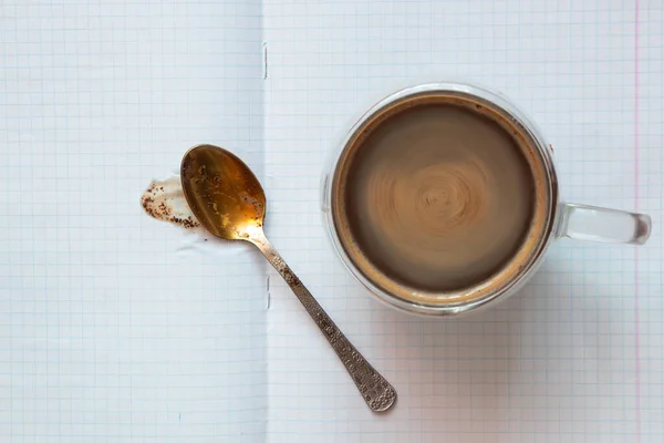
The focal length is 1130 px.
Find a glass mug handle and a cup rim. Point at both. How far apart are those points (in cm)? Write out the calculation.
Glass mug handle: pixel (603, 224), depth ≈ 39.8 cm
Cup rim: pixel (522, 129), depth ≈ 41.5 cm
Offset across the image ≈ 4.3 cm
Depth offset = 41.5 - 39.8 = 1.7 cm
Distance = sqrt(offset across the image^2 + depth offset^2) = sqrt(4.3^2 + 1.7^2) = 4.6 cm
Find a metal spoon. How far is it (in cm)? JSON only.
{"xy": [245, 220], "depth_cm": 44.6}
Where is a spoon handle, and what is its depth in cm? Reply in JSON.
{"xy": [335, 337], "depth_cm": 44.5}
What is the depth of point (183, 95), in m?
0.450
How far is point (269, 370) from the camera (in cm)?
45.2
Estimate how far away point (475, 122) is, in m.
0.419
